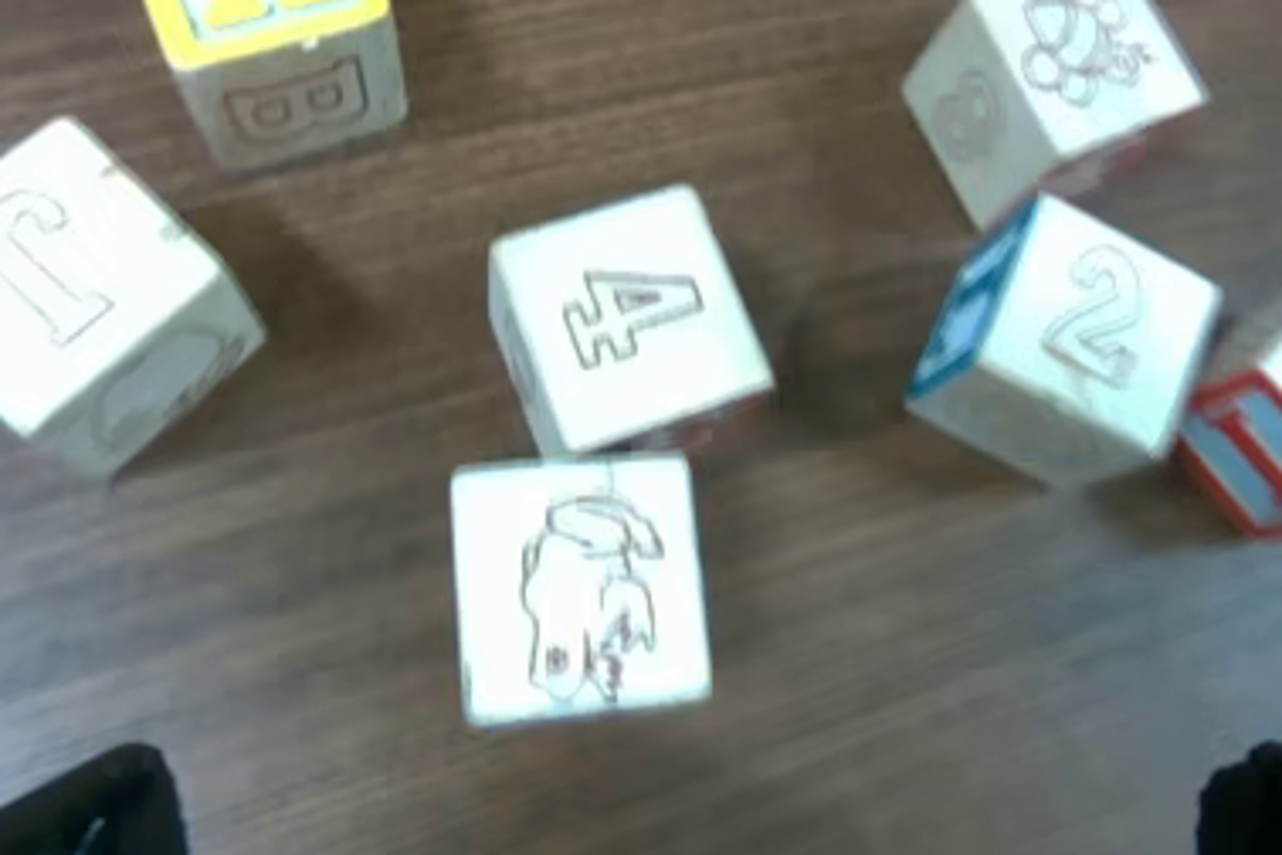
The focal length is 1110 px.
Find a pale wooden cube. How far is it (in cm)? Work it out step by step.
Position in the image: (1056, 72)
Opposite edges: (934, 144), (1160, 21)
Apparent span = √((1160 - 934)² + (144 - 21)²) = 257 px
Actual span ≈ 3.9 cm
Distance from the camera = focal length × actual span / apparent span = 1110 × 3.9 / 257 = 16.8 cm
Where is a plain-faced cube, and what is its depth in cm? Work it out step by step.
Position in the image: (1063, 357)
Opposite edges: (1013, 461), (1124, 240)
Apparent span = √((1124 - 1013)² + (461 - 240)²) = 247 px
Actual span ≈ 3.8 cm
Distance from the camera = focal length × actual span / apparent span = 1110 × 3.8 / 247 = 17.1 cm
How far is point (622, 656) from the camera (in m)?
0.133
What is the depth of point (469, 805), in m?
0.154
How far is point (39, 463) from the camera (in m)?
0.154
